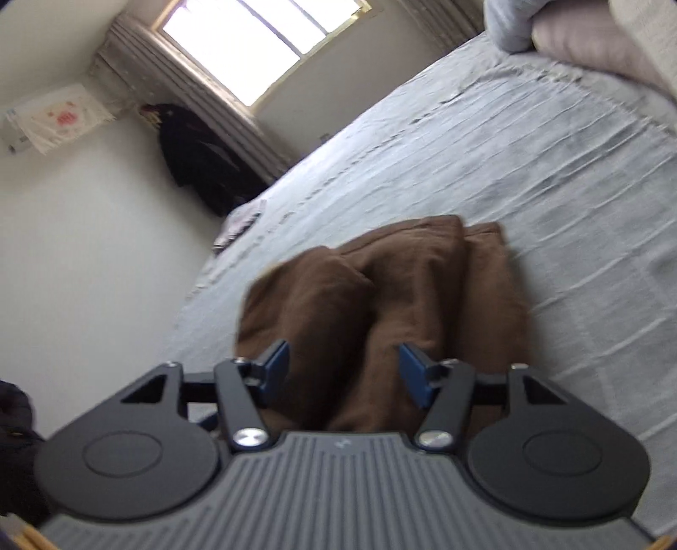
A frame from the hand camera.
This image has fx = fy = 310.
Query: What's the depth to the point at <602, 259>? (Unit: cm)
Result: roughly 20.2 cm
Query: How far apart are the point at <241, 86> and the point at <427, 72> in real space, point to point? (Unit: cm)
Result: roughly 178.4 cm
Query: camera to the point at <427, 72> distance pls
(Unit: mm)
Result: roughly 1101 mm
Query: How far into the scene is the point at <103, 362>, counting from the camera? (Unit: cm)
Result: roughly 125.9 cm
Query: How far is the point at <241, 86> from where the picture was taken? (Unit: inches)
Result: roughly 86.4 in
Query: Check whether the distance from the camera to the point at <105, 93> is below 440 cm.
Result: yes
